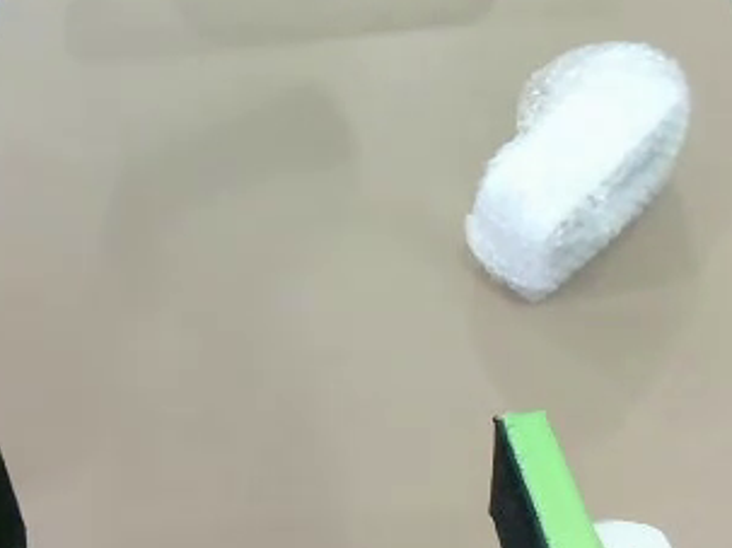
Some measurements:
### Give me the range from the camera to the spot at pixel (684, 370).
Roughly 0.480 m

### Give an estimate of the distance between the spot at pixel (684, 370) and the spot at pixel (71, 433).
Roughly 0.350 m

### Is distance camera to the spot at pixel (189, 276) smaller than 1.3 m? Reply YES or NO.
YES

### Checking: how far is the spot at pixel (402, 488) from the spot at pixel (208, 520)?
Roughly 0.103 m

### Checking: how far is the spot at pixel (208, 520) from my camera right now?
Roughly 0.449 m

